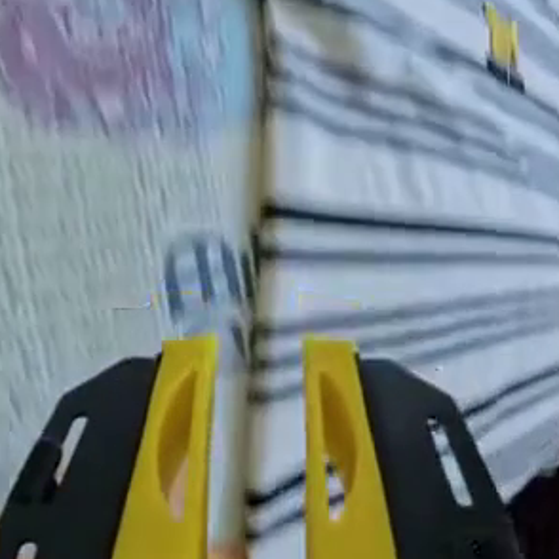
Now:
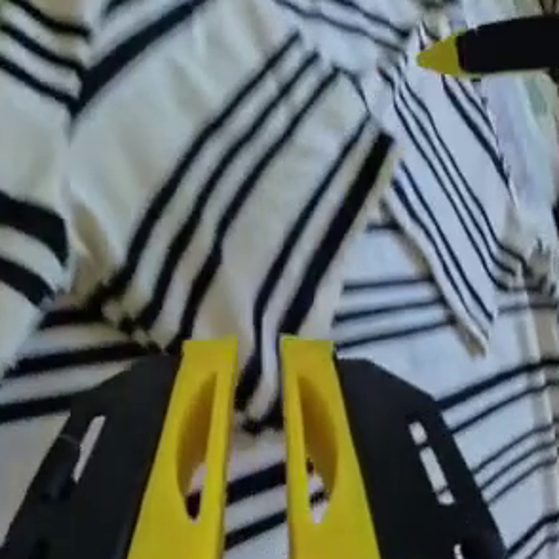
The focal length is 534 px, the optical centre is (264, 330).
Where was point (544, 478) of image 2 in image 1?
out of view
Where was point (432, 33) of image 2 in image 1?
out of view
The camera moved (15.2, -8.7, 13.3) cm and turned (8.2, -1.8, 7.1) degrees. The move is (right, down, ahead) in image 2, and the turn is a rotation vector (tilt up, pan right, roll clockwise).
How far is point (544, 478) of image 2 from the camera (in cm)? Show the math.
Match in image 1: out of view, so can't triangulate
Depth by eye ~ 40.6 cm
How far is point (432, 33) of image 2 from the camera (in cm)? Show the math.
Match in image 1: out of view, so can't triangulate
Depth by eye ~ 37.0 cm
